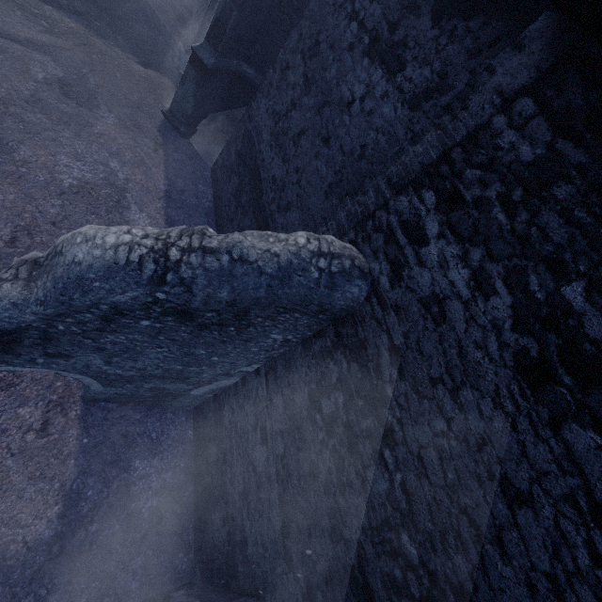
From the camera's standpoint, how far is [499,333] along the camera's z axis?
7.13ft

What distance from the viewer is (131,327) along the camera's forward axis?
3057 millimetres

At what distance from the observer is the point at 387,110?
4.29 meters

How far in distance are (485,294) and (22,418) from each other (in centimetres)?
614

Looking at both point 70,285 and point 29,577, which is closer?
point 70,285

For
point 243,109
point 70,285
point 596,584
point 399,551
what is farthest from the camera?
point 243,109

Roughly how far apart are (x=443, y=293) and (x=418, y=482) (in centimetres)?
155

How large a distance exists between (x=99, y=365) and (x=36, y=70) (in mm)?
8315

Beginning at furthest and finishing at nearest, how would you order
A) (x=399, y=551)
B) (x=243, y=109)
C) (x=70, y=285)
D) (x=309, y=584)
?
(x=243, y=109)
(x=309, y=584)
(x=70, y=285)
(x=399, y=551)

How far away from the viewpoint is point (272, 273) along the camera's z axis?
9.32ft

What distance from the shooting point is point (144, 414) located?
5.42 meters

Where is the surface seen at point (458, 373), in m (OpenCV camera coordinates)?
(1.22, 0.57, 2.33)

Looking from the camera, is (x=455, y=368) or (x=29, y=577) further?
(x=29, y=577)

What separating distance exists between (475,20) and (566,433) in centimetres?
438

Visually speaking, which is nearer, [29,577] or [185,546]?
[29,577]

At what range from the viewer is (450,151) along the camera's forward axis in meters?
2.72

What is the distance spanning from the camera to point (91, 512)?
14.5ft

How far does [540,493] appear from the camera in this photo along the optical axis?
6.07 ft

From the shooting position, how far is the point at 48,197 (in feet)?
20.1

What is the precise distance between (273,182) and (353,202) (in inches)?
138

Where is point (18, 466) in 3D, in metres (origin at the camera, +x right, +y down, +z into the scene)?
(-3.92, 2.29, 4.17)

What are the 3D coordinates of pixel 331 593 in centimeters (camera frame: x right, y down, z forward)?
(29, 276, 285)

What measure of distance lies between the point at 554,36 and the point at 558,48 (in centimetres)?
12
